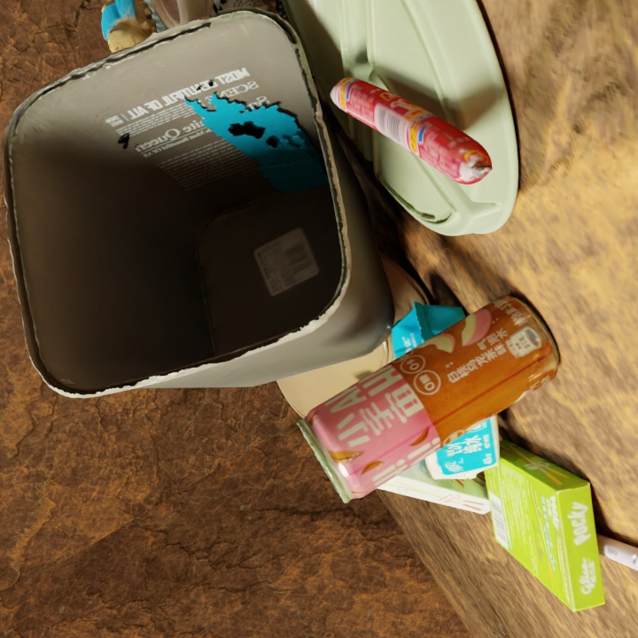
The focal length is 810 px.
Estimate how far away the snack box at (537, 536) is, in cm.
61.2
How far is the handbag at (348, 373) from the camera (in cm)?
73.3
